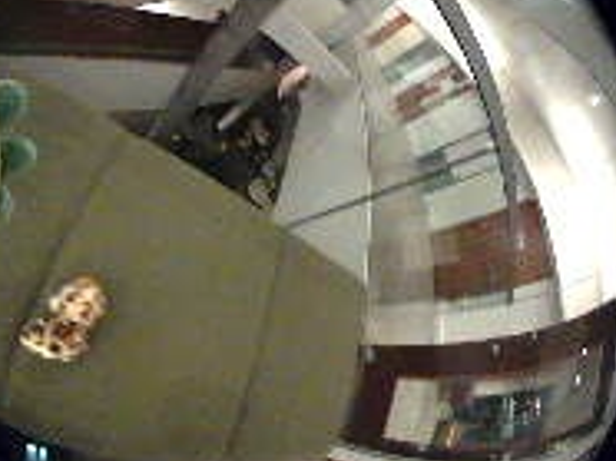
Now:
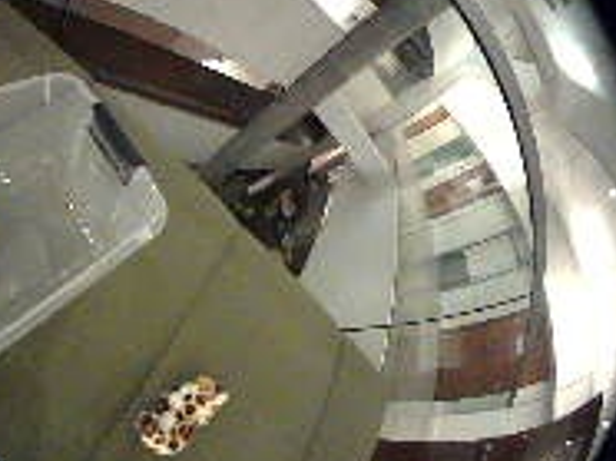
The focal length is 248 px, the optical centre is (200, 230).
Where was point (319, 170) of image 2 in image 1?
[289, 93]
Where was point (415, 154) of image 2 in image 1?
[382, 61]
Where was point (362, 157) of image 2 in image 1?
[324, 71]
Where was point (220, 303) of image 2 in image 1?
[107, 204]
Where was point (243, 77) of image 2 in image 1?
[192, 14]
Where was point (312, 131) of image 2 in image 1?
[271, 53]
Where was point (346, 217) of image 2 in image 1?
[315, 133]
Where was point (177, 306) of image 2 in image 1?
[58, 213]
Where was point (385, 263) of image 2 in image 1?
[360, 170]
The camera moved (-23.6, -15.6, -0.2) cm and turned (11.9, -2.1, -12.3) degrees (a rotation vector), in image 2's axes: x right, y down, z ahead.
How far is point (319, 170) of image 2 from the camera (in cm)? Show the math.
Match in image 1: (289, 93)
Lens distortion: too large to triangulate
Depth ≈ 637.2 cm
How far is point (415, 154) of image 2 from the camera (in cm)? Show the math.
Match in image 1: (382, 61)
Lens distortion: too large to triangulate
Depth ≈ 412.1 cm
